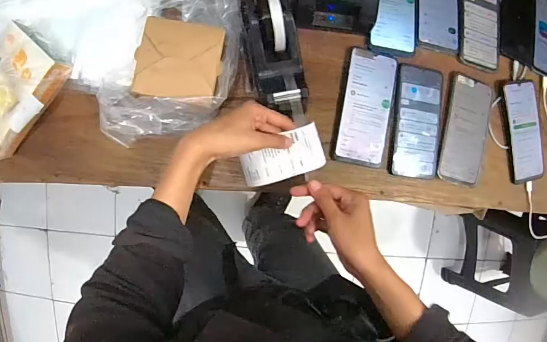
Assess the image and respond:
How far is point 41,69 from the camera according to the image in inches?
16.61

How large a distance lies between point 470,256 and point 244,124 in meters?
1.15

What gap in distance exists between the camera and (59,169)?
1.644 feet

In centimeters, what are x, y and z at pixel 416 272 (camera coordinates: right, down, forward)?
(58.5, 39.7, 141.9)

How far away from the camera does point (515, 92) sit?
20.83 inches

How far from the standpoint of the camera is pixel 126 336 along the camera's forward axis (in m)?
0.28

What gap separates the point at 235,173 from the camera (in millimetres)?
515

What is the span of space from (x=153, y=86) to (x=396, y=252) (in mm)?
1217

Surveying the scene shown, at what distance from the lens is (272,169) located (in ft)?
1.53

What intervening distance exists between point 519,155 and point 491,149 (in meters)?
0.06

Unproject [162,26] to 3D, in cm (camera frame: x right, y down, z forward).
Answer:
(-13.3, -18.2, 43.2)

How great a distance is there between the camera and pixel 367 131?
20.48 inches

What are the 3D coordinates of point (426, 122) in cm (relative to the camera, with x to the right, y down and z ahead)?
(22.6, -7.6, 52.9)

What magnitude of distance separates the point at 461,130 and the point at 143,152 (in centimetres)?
46.9

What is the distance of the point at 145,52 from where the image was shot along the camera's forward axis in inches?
16.99

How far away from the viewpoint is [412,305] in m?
0.37
